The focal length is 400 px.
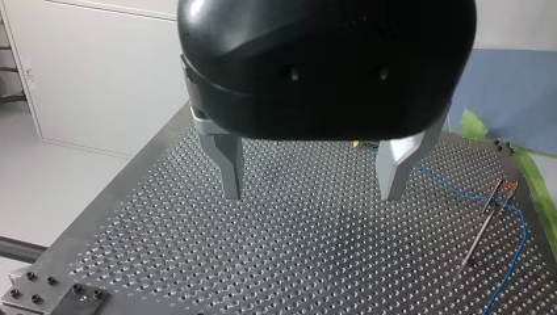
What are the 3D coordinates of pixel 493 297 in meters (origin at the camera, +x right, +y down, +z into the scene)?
(0.310, 0.188, 0.592)

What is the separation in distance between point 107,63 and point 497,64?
147.6 centimetres

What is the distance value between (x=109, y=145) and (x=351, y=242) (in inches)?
63.43

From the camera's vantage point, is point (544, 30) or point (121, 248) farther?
point (544, 30)

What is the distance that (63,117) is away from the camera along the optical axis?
1.904 meters

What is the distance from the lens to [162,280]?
0.565m

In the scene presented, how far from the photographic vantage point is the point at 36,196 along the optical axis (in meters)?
1.698

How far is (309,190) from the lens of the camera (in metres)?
0.769

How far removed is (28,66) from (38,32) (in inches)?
7.83

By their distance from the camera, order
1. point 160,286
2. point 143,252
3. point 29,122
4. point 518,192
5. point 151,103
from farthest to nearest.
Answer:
point 29,122
point 151,103
point 518,192
point 143,252
point 160,286

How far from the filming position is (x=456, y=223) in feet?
2.401

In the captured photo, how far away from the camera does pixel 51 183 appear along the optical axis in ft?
5.828

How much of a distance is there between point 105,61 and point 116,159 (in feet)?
1.664

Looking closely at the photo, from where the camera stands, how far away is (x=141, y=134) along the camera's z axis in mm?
1856

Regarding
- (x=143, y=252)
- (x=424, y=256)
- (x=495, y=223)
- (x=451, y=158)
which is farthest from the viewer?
(x=451, y=158)

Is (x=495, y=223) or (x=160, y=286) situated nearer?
(x=160, y=286)

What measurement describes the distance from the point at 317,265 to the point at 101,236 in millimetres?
336

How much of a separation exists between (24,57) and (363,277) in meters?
1.810

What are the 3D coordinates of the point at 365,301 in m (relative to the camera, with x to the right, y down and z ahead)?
(0.118, 0.188, 0.571)

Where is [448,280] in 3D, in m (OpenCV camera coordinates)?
(0.256, 0.171, 0.619)

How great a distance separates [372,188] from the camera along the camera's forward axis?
2.608 ft

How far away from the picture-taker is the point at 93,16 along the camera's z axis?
1.557 metres

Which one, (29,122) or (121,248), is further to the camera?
(29,122)
